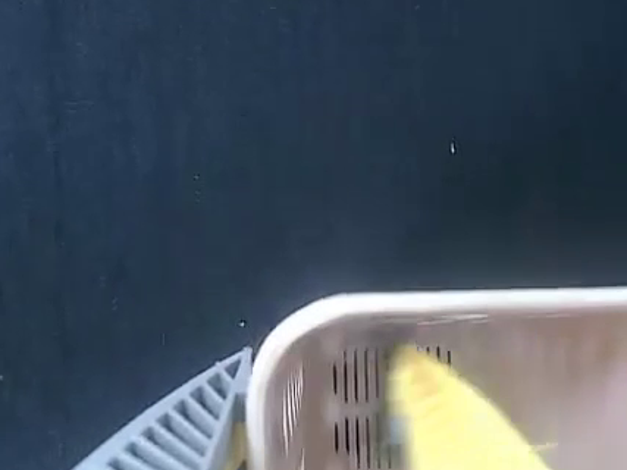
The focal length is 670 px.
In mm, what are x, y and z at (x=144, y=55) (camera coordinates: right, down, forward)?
(-69, -73, 279)

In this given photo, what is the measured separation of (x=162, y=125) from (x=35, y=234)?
67 mm

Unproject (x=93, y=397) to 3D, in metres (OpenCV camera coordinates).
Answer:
(-0.087, 0.064, 0.262)

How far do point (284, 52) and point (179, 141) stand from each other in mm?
56

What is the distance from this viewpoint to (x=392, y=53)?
275 millimetres

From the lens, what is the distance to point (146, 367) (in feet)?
0.863

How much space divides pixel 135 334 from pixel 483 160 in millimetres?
155

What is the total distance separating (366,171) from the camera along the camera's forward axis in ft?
0.885

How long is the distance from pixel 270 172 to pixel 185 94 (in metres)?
0.047

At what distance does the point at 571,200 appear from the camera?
0.265 meters

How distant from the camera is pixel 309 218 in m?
0.268

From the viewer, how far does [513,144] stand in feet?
0.882

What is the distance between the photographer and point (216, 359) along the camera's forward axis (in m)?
0.263

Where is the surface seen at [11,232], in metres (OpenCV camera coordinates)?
(-0.121, -0.001, 0.272)

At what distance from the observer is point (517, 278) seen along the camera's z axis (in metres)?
0.262

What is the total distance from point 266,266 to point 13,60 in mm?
134

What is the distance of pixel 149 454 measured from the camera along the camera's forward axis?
9.8 centimetres

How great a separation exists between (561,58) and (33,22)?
0.216 m
